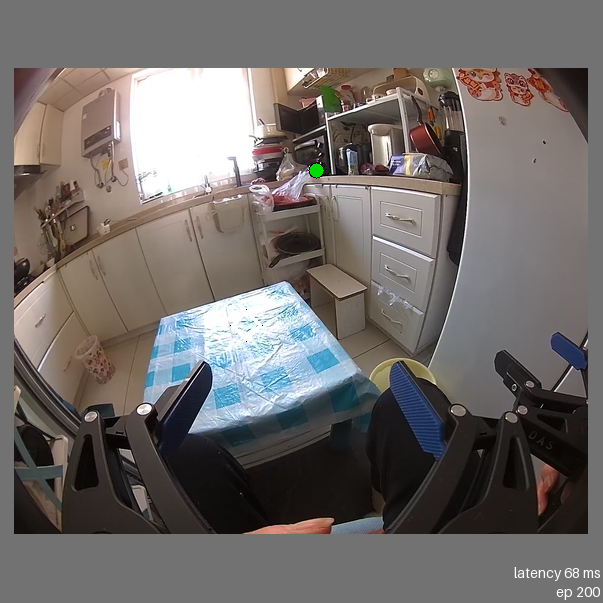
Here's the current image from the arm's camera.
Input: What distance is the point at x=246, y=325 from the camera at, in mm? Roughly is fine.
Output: 622
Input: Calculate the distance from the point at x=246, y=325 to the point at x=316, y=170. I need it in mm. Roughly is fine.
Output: 1277
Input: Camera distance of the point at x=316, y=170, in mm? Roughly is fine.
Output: 1372
